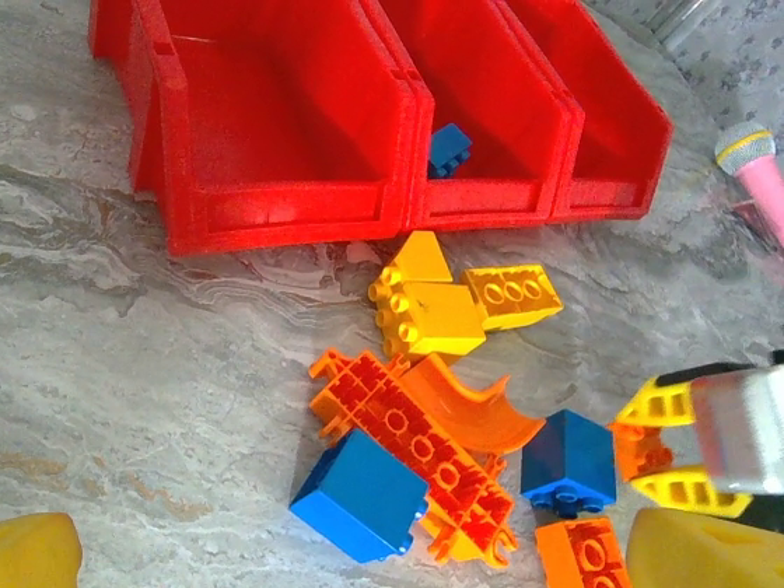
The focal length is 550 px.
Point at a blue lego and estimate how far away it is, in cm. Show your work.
Position in the image: (359, 497)
Opposite edges: (333, 544), (398, 459)
Size in the image = √((398 - 333)² + (544 - 459)²) = 107 px
Real size ≈ 4.3 cm
Depth = focal length · real size / size in the image = 550 · 4.3 / 107 = 22.1 cm
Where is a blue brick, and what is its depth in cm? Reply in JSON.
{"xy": [450, 150], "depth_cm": 33.4}
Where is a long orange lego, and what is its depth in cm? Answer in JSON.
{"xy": [590, 584], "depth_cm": 24.2}
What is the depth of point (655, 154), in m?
0.396
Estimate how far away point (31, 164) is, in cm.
24.7
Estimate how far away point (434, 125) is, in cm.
40.1
